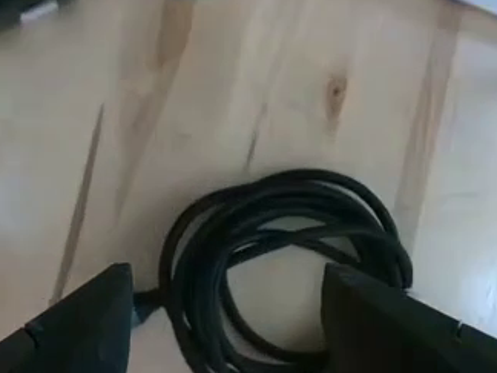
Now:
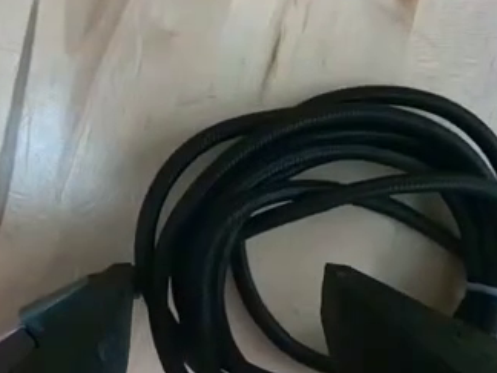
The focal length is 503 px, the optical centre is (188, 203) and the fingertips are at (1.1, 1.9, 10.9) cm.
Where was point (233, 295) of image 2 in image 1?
[220, 309]
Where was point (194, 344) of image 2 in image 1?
[204, 344]
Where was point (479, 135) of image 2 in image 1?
[371, 202]
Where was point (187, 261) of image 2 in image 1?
[193, 285]
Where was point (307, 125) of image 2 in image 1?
[269, 193]
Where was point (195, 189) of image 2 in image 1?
[197, 236]
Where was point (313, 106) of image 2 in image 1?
[272, 182]
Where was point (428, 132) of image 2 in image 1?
[341, 200]
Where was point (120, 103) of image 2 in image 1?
[153, 179]
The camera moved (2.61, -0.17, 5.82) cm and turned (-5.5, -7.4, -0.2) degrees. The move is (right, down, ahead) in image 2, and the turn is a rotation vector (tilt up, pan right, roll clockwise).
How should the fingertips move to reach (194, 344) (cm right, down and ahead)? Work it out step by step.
Match in image 1: (204, 344)
Lens distortion: small
Without the rotation = (204, 344) rotated by (5.5, 7.4, 0.2) degrees = (268, 295)
Disparity in x = 268 - 194 = 74 px
Pixels from centre = 268 - 188 = 80 px
Depth = (focal length · move right - pixels from centre · move ahead) / disparity = (503 · 2.61 - 80 · 5.82) / 74 = (1312.83 - 465.6) / 74 = 847.23 / 74 = 11.4 cm
Right of the camera = (x - centre x) · depth / focal length = (194 - 188) · 11.4 / 503 = 0.1 cm
Down from the camera = (y - centre y) · depth / focal length = (344 - 203) · 11.4 / 503 = 3.2 cm
Offset = (right, down, depth) - fingertips = (0.1, 3.2, 11.4) - (1.1, 1.9, 10.9) = (-1.0, 1.3, 0.5) cm
Is that point where the fingertips would close? maybe
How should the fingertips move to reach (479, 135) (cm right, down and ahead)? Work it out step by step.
Match in image 1: (371, 202)
Lens distortion: small, but the point shifts too little to triangulate reliably
Estimated depth ≈ 11.8 cm
Right of the camera = (x - centre x) · depth / focal length = (479 - 188) · 11.8 / 503 = 6.8 cm
Down from the camera = (y - centre y) · depth / focal length = (135 - 203) · 11.8 / 503 = -1.6 cm
Offset = (right, down, depth) - fingertips = (6.8, -1.6, 11.8) - (1.1, 1.9, 10.9) = (5.7, -3.5, 0.9) cm
Is that point where the fingertips would close? no
